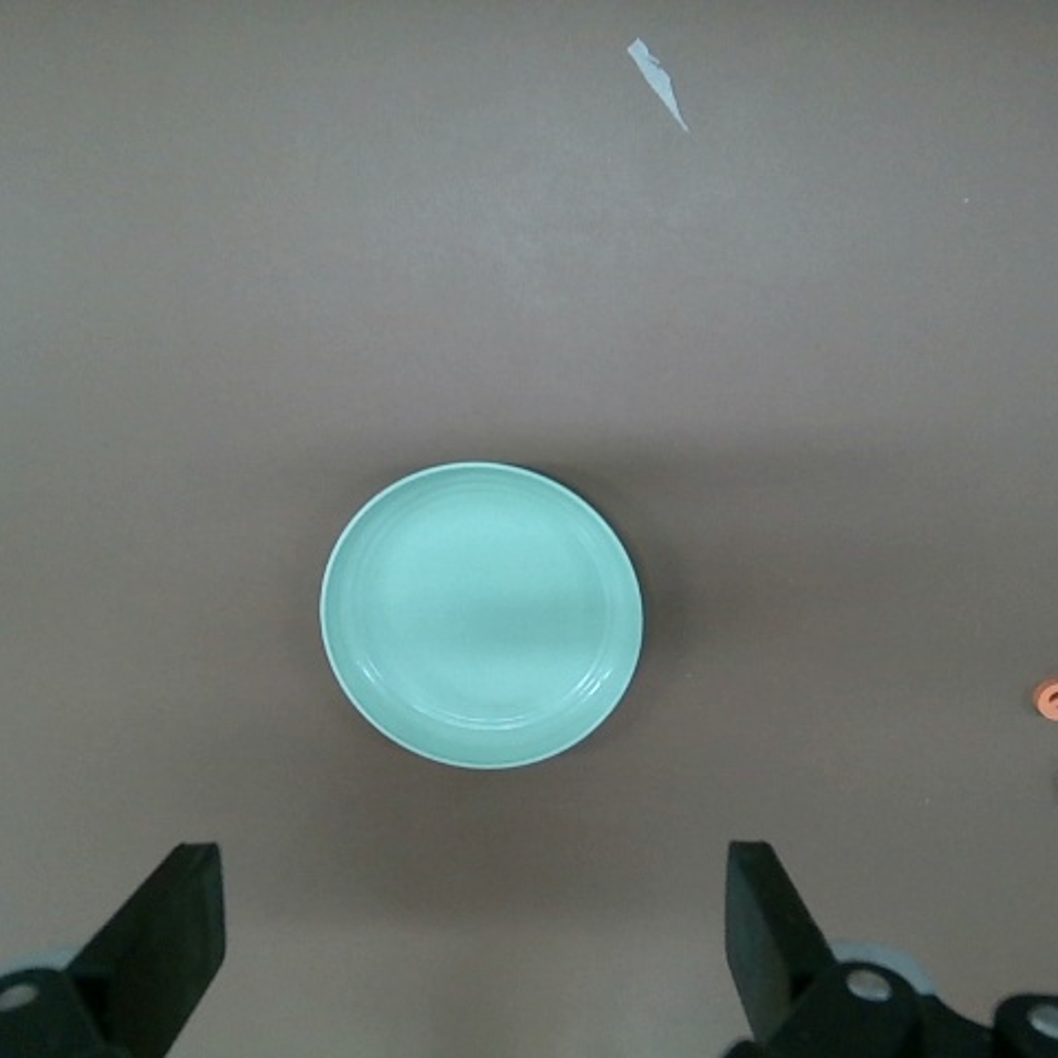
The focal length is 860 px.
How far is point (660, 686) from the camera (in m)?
0.550
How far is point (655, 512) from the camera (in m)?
0.523
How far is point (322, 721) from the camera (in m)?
0.570
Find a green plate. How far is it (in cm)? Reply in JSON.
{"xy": [483, 600], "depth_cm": 53.7}
